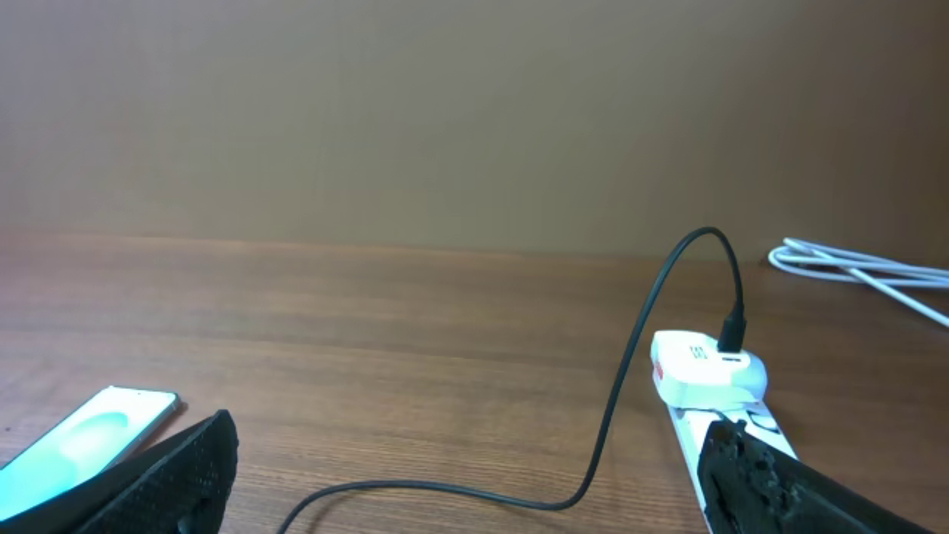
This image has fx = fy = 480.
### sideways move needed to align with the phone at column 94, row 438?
For the phone at column 94, row 438: 262 mm left.

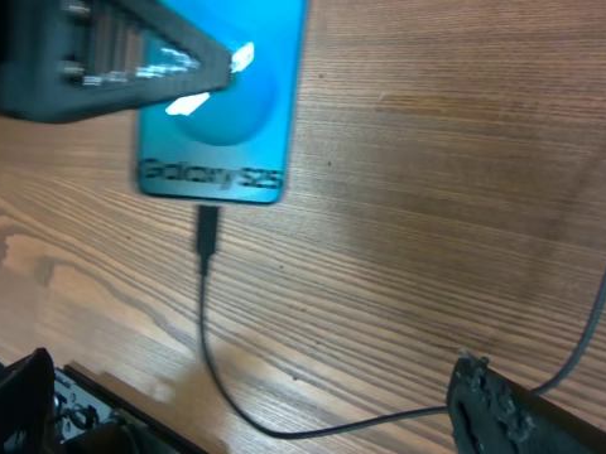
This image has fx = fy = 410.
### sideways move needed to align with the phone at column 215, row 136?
For the phone at column 215, row 136: 17 mm left.

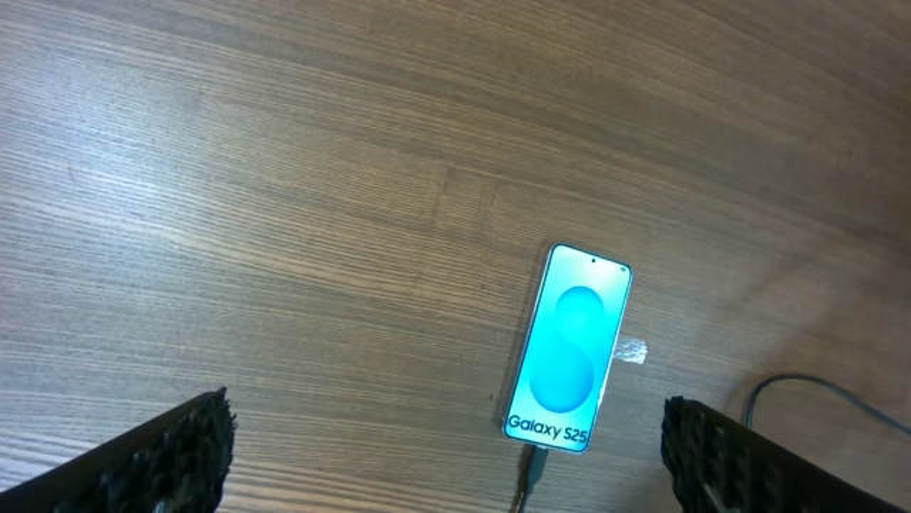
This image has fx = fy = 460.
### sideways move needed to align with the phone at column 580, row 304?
For the phone at column 580, row 304: 92 mm right.

